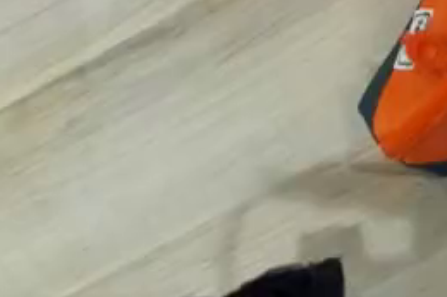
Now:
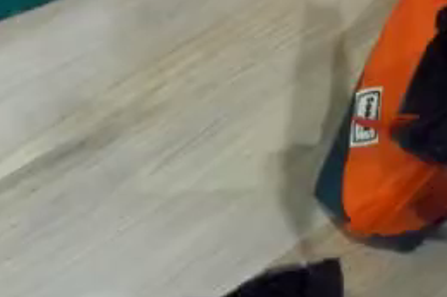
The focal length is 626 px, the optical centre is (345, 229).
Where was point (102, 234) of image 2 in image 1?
[170, 119]
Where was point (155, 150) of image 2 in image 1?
[223, 43]
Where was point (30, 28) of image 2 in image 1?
out of view
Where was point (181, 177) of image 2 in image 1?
[242, 73]
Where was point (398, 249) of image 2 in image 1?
[435, 171]
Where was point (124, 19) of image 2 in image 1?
out of view
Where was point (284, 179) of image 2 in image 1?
[337, 85]
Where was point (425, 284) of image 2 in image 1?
out of view
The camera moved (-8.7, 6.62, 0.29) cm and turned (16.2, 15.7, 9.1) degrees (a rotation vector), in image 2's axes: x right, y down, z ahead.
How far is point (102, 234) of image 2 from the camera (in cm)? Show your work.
Match in image 1: (170, 119)
Lens distortion: small
With the camera's turn undone = (170, 119) rotated by (-16.2, -15.7, -9.1) degrees = (-38, 343)
Disparity in x = -38 − 102 = -140 px
Pixels from centre = -38 − 345 = -383 px
Depth = (focal length × move right − pixels from centre × move ahead) / disparity = (626 × (-8.7) − (-383) × 0.29) / (-140) = (-5446.2 − (-111.07)) / (-140) = -5335.13 / (-140) = 38.1 cm
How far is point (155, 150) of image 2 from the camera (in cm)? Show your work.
Match in image 1: (223, 43)
Lens distortion: small
With the camera's turn undone = (223, 43) rotated by (-16.2, -15.7, -9.1) degrees = (22, 253)
Disparity in x = 22 − 155 = -133 px
Pixels from centre = 22 − 345 = -323 px
Depth = (focal length × move right − pixels from centre × move ahead) / disparity = (626 × (-8.7) − (-323) × 0.29) / (-133) = (-5446.2 − (-93.67)) / (-133) = -5352.53 / (-133) = 40.2 cm
